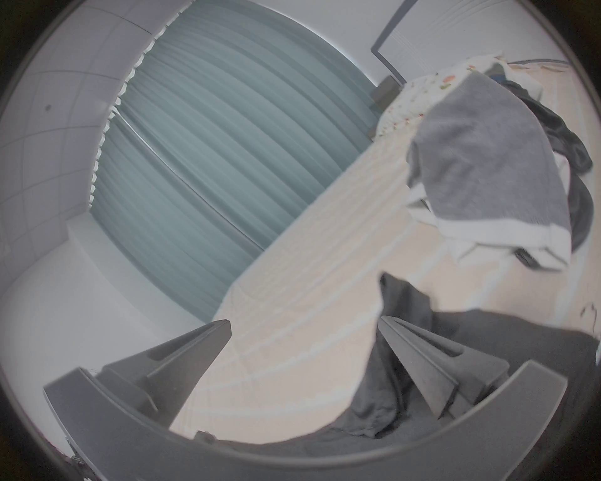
> Depth of the spot at (279, 176) from the viewer? Measure in feet. Roughly is fine.
4ft
